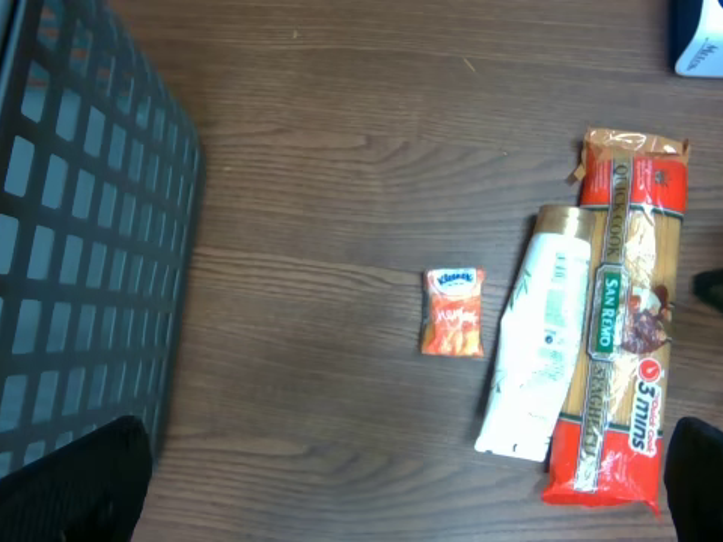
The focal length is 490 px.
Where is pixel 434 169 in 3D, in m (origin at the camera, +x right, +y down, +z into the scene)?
(0.068, -0.094, 0.450)

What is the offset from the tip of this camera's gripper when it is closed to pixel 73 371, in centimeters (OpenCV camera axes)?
(-17.4, 2.4, 20.1)

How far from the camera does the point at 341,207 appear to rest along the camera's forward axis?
45.6 cm

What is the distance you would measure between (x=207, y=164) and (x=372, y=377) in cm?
25.4

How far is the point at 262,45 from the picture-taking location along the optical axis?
0.488 m

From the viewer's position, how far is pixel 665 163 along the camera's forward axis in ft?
1.286

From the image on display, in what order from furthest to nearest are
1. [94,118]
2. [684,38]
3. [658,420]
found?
[684,38]
[658,420]
[94,118]

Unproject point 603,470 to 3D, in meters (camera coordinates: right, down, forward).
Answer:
(0.188, 0.156, 0.364)

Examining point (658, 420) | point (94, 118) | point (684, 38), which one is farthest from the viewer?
point (684, 38)

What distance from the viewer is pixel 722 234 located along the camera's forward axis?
41.0cm

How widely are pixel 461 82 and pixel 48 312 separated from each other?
1.243 feet

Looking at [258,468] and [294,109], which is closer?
[258,468]

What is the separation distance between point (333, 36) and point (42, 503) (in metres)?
0.485

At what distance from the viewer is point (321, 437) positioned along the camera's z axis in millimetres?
431

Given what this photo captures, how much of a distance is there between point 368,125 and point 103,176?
243 millimetres

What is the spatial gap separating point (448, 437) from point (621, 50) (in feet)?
1.292

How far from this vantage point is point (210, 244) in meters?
0.467

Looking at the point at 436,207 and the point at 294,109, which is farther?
the point at 294,109

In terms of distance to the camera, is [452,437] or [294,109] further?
[294,109]

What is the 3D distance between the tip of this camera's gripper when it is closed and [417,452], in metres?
0.348

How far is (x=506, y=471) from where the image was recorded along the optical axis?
407 millimetres

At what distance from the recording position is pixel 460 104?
455 millimetres

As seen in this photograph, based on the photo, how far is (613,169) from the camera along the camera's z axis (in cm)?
40.4

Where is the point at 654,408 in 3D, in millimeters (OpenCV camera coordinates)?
(232, 109, 367)

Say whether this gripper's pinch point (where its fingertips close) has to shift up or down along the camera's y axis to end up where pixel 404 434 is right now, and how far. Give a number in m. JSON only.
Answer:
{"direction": "down", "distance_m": 0.108}

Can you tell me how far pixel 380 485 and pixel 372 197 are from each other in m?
0.254

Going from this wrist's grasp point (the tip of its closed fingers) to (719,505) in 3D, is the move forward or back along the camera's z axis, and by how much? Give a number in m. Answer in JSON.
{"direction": "back", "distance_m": 0.026}
